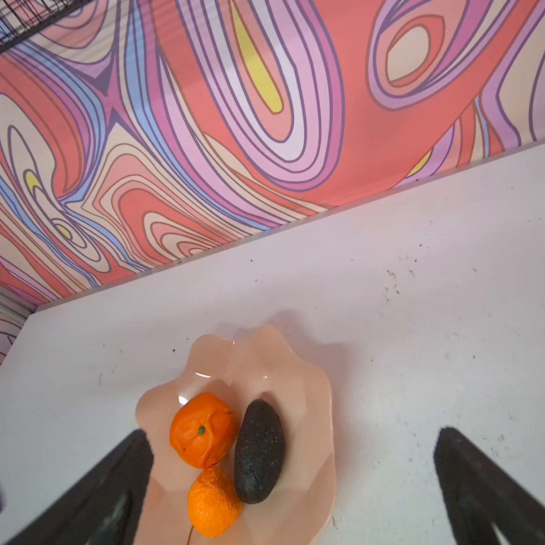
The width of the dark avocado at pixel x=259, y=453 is 5 cm.
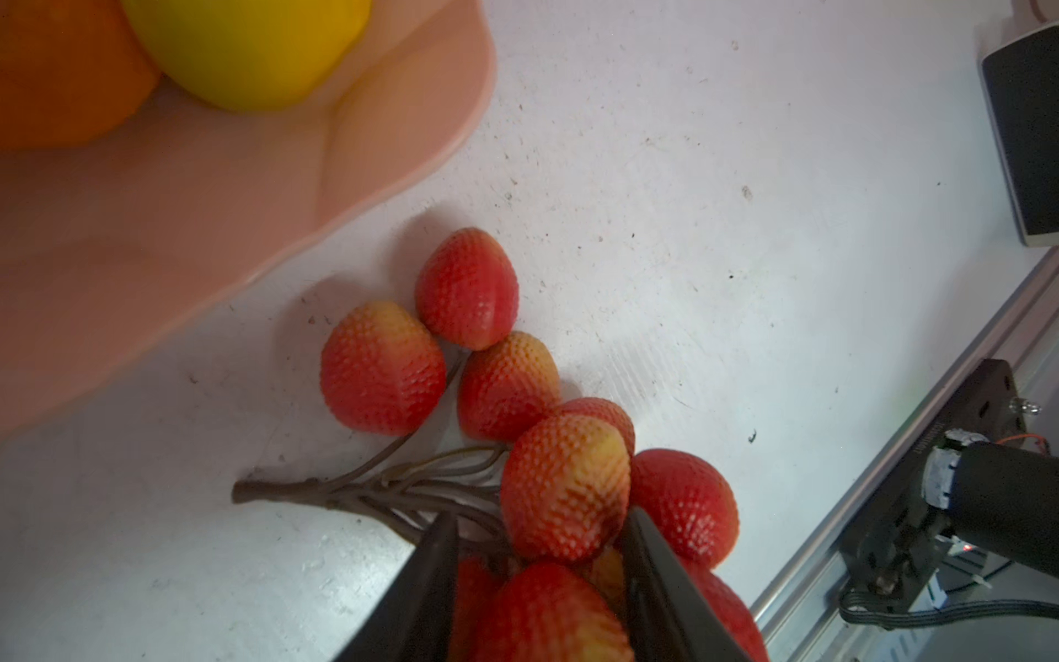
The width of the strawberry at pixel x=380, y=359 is 4 cm.
